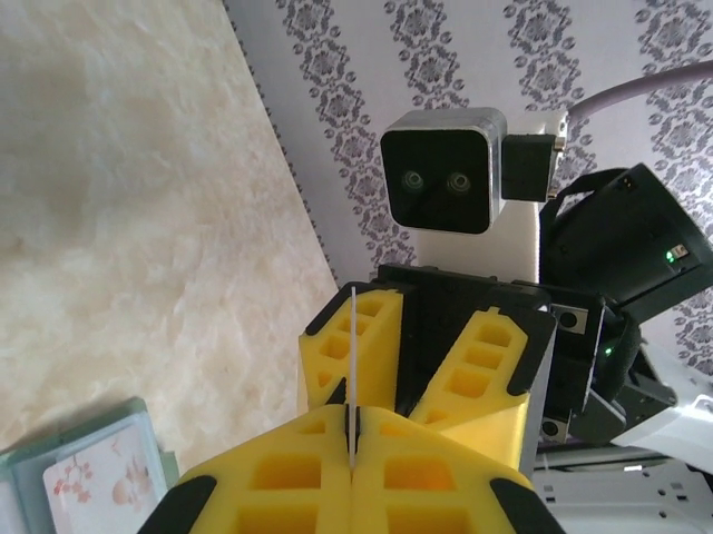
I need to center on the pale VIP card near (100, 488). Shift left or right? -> Left
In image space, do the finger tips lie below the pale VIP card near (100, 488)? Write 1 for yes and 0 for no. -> 0
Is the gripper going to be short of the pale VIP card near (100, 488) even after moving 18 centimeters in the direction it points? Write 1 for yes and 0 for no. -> 0
